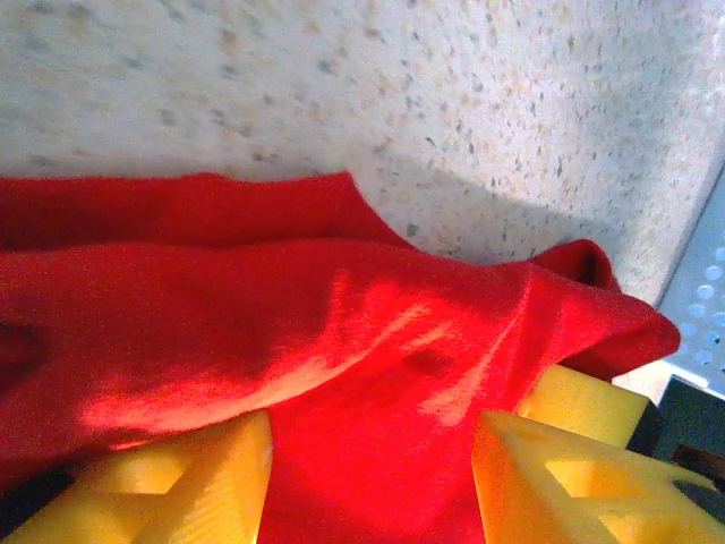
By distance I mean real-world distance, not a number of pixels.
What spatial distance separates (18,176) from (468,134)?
0.328 feet

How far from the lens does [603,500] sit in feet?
0.19

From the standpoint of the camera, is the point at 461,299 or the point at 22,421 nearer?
the point at 22,421

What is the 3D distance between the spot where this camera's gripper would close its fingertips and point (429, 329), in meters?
0.03

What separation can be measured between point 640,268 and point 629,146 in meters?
0.10

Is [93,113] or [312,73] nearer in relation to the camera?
[93,113]

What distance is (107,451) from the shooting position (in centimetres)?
7.0

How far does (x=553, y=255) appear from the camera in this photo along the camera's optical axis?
174mm

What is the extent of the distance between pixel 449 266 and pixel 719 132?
296mm

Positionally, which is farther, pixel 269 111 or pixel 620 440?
pixel 620 440

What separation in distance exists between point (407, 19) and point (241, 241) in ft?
0.20

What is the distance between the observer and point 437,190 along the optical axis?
0.12m

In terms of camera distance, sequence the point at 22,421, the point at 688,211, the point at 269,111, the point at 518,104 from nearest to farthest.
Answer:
the point at 22,421
the point at 269,111
the point at 518,104
the point at 688,211

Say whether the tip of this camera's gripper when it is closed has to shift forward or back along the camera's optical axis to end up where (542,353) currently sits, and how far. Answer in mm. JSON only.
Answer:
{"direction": "forward", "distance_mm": 46}

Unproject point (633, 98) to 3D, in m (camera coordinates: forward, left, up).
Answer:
(0.182, -0.113, 0.072)

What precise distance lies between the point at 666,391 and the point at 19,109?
616mm

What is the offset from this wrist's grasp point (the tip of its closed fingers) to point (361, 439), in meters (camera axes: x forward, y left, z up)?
(0.016, 0.001, -0.007)

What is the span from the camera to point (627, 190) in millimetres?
212

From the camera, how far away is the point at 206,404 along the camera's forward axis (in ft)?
0.22

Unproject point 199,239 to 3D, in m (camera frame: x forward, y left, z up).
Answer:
(0.073, 0.027, 0.005)

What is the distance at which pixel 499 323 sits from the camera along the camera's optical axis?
0.11m

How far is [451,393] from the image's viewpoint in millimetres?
117

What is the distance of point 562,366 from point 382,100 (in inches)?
4.66

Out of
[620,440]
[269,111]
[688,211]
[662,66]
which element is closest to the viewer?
[269,111]

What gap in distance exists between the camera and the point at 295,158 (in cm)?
8.8

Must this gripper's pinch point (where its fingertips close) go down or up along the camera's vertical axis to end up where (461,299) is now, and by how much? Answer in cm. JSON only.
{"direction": "up", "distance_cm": 2.8}

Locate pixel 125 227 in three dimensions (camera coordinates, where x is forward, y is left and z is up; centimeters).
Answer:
(6.7, 3.6, 0.7)
